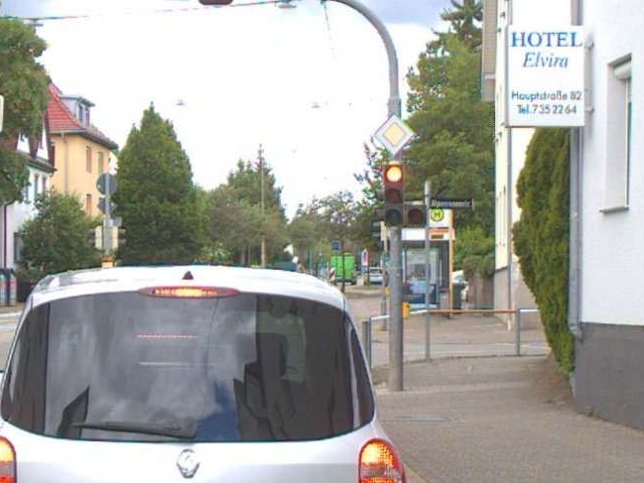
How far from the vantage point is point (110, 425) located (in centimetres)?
528

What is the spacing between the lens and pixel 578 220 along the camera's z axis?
17219 millimetres

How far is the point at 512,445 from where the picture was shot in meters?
14.1

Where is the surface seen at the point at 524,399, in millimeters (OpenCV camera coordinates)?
(2403, 1799, 19323)

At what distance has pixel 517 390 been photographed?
69.2 ft

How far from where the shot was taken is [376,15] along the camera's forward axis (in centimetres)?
2225

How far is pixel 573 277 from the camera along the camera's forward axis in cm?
1768

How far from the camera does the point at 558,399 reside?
62.1 feet

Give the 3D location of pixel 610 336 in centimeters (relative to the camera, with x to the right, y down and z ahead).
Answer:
(291, 92, 1646)

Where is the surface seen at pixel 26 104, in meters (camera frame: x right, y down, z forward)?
(-12.83, -5.66, 69.04)

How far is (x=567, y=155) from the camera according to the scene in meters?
18.0

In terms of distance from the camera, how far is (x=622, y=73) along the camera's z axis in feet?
54.3
